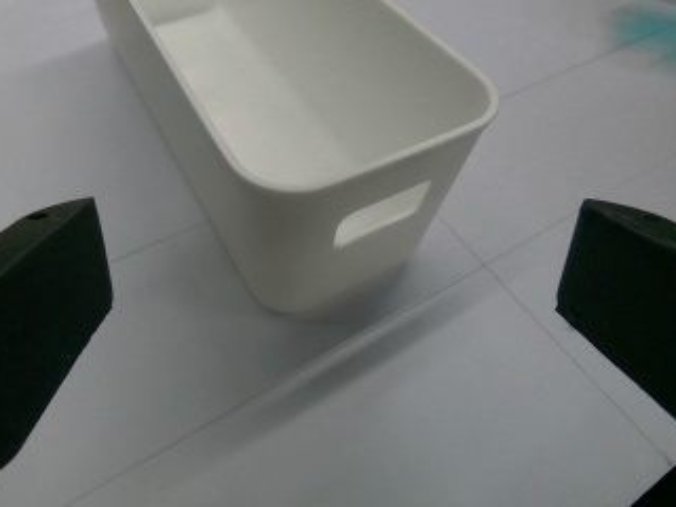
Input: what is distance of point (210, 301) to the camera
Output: About 8 inches.
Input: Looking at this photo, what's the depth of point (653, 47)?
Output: About 14 inches.
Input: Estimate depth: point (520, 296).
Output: About 9 inches.
